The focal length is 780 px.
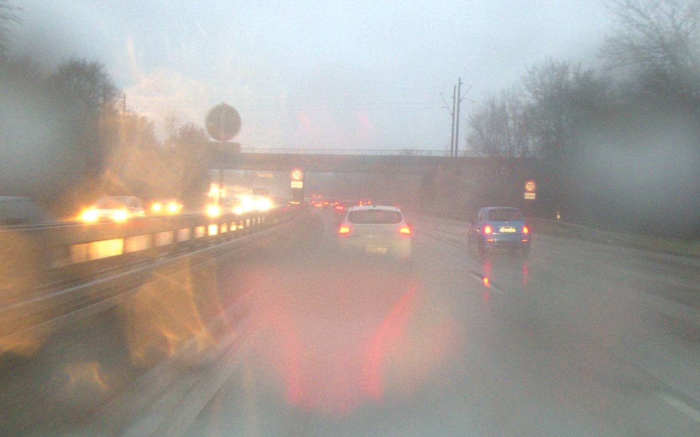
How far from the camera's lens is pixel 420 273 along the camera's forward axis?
16298 mm

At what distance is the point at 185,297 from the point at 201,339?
129 inches

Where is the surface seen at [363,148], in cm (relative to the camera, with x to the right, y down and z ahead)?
(89, -435, 5048)

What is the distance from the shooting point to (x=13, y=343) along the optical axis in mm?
5779

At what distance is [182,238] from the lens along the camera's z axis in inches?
492

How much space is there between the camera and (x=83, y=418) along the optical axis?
5.25 metres

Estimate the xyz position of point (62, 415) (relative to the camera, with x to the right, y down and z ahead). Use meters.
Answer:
(-1.91, 1.25, 5.33)

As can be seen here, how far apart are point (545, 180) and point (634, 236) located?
1246cm

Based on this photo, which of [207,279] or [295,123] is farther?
[295,123]

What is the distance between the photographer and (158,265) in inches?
432

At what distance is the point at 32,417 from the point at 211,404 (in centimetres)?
152

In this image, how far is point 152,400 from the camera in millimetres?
6097

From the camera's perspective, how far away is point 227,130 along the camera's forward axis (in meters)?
16.5

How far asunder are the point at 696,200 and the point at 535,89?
2828 cm

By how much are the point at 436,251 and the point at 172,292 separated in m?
6.08

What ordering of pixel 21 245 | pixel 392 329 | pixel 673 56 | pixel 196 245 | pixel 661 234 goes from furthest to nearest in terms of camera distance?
pixel 661 234, pixel 673 56, pixel 392 329, pixel 196 245, pixel 21 245

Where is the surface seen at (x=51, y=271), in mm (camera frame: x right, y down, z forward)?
(-3134, 534, 8409)

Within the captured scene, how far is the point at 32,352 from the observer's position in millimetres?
6937

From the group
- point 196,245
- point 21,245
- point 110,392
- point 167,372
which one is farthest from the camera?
point 196,245

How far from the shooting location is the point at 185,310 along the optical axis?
10569mm

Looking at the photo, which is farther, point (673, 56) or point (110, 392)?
point (673, 56)

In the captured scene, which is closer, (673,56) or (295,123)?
(673,56)

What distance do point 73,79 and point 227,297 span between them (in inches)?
2208
